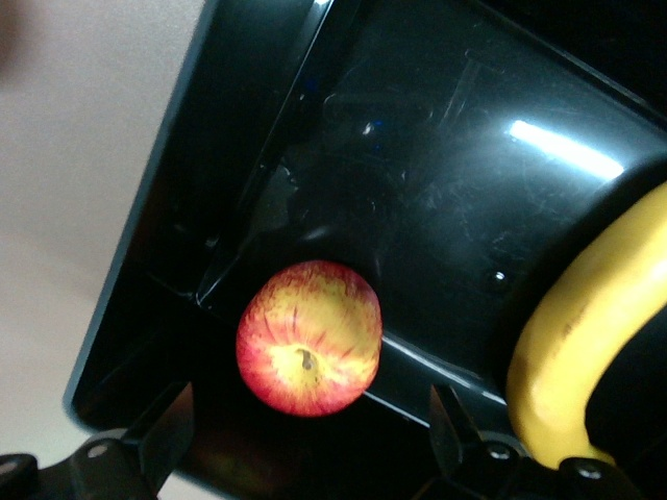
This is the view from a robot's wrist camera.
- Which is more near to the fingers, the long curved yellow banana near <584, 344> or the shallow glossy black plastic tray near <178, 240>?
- the shallow glossy black plastic tray
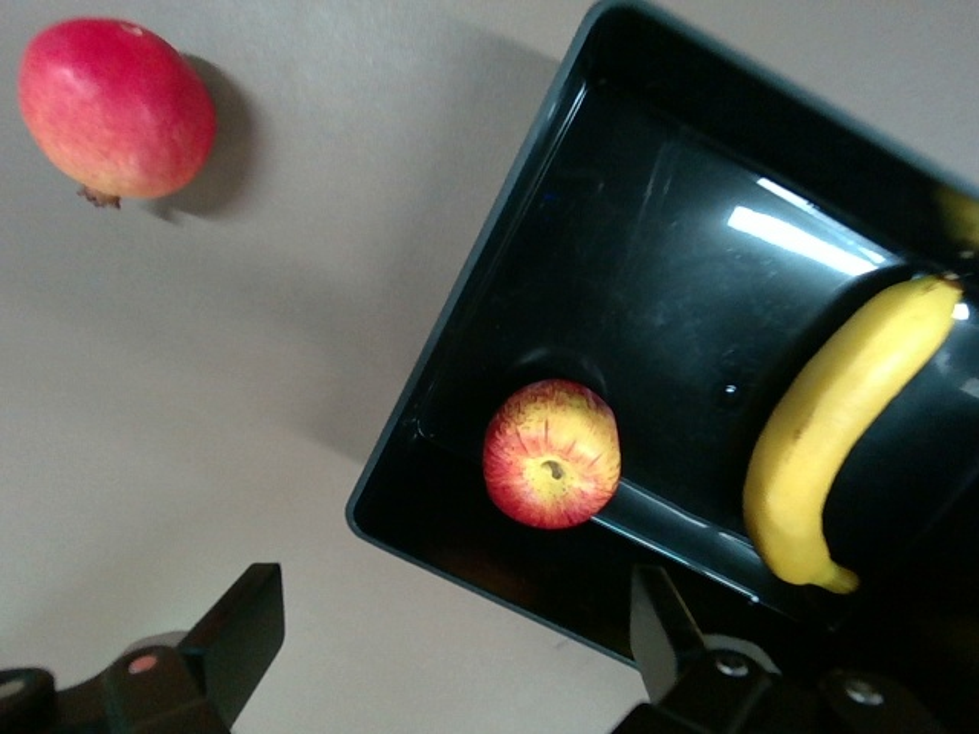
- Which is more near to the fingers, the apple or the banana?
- the apple
